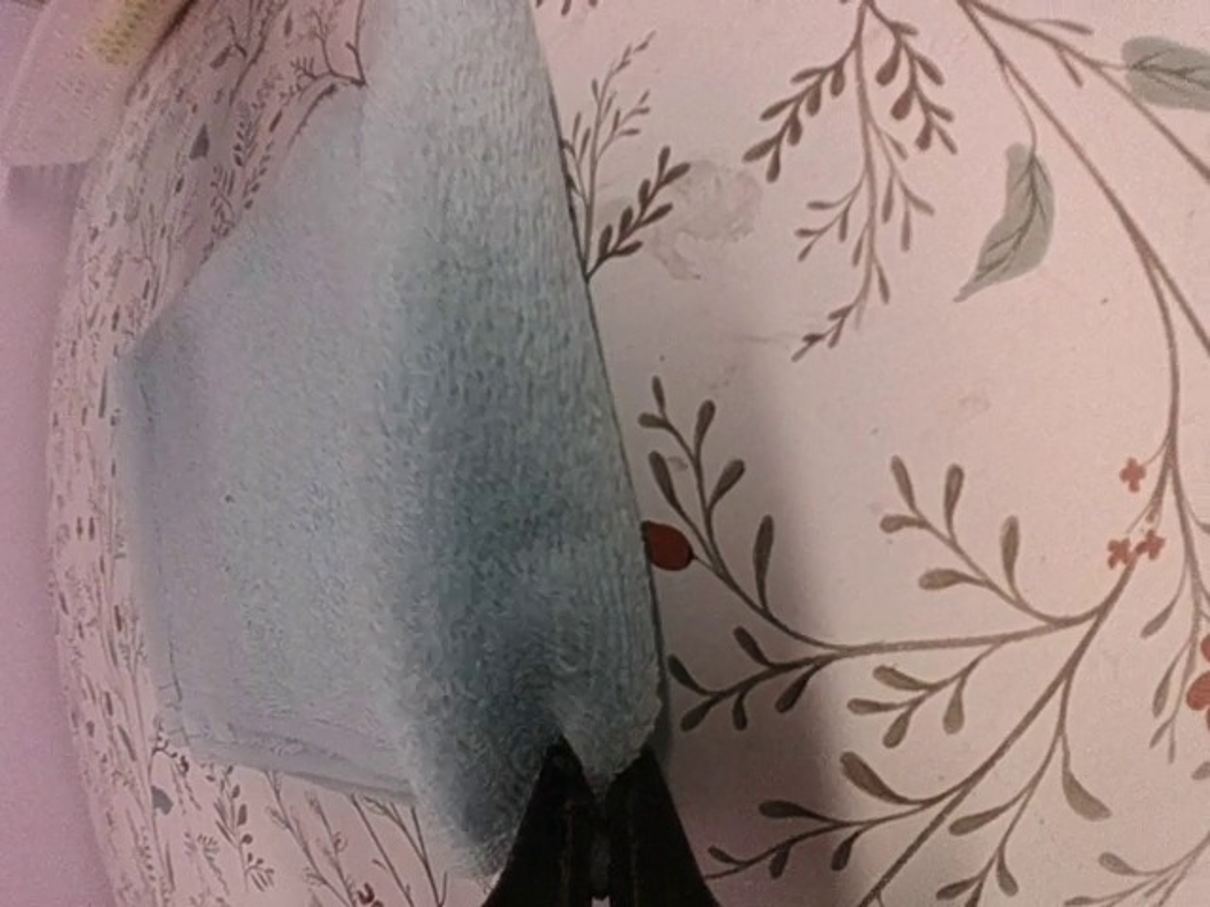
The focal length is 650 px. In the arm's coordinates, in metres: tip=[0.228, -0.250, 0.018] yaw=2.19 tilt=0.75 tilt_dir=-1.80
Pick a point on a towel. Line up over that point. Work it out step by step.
Towel: pixel (384, 533)
Going straight down, the gripper lands at: (647, 741)
Offset right in the picture: about -0.051 m
Offset up in the picture: about 0.037 m
Picture right, in the arm's axes = (cos(yaw), sin(yaw)) = (cos(2.19), sin(2.19)) = (-0.580, 0.814)
Picture up, in the arm's axes = (-sin(yaw), cos(yaw)) = (-0.814, -0.580)
Move = offset right * picture right + offset up * picture up = -0.051 * (-0.580, 0.814) + 0.037 * (-0.814, -0.580) = (-0.001, -0.063) m
Goal = tip + move = (0.228, -0.250) + (-0.001, -0.063) = (0.227, -0.313) m
Distance to move = sqrt((-0.001)^2 + (-0.063)^2) = 0.063 m
Lined up to begin with (within 0.02 m)? 0.063 >= 0.02, so no
